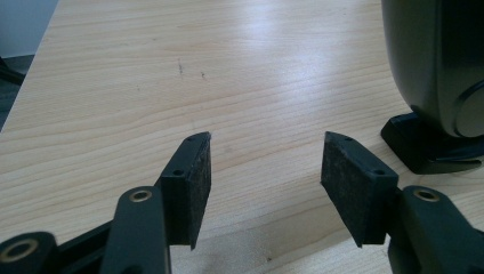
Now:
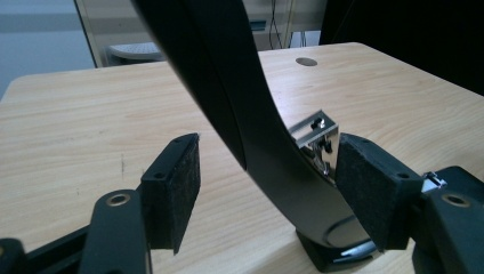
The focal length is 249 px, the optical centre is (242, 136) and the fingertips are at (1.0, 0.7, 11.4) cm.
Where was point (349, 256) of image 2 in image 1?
[458, 155]
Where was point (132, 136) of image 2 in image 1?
[187, 43]
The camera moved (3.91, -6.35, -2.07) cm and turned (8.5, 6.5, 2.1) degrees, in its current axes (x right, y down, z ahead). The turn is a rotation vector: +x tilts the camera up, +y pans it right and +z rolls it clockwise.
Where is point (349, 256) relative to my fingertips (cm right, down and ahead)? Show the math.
Match in image 1: (458, 155)
Lens distortion: small
Corrected for the turn = (458, 155) rotated by (-8.5, -6.5, -2.1) degrees = (417, 183)
Shift in y = 183 − 256 = -73 px
Pixels from centre = 183 − 136 = 47 px
Depth = (focal length × move down − pixels from centre × move ahead) / shift = (249 × (-6.35) − 47 × (-2.07)) / (-73) = (-1581.15 − (-97.29)) / (-73) = -1483.86 / (-73) = 20.3 cm
Right of the camera ≈ 8.9 cm
Down from the camera ≈ 9.8 cm
Offset = (right, down, depth) − fingertips = (8.9, 9.8, 20.3) − (1.0, 0.7, 11.4) = (7.9, 9.1, 8.9) cm
Would closing now pinch that exact spot? no
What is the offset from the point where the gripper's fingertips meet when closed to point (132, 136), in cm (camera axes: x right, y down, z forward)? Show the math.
Match in image 1: (187, 43)
Lens distortion: small
Corrected for the turn = (187, 43) rotated by (-8.5, -6.5, -2.1) degrees = (157, 83)
Shift in y = 83 − 136 = -53 px
Pixels from centre = 83 − 136 = -53 px
Depth = (focal length × move down − pixels from centre × move ahead) / shift = (249 × (-6.35) − (-53) × (-2.07)) / (-53) = (-1581.15 − 109.71) / (-53) = -1690.86 / (-53) = 31.9 cm
Right of the camera = (x − centre x) × depth / focal length = (132 − 242) × 31.9 / 249 = -14.1 cm
Down from the camera = (y − centre y) × depth / focal length = (136 − 136) × 31.9 / 249 = 0.0 cm
Offset = (right, down, depth) − fingertips = (-14.1, 0.0, 31.9) − (1.0, 0.7, 11.4) = (-15.1, -0.7, 20.5) cm
Would closing now pinch that exact spot? no
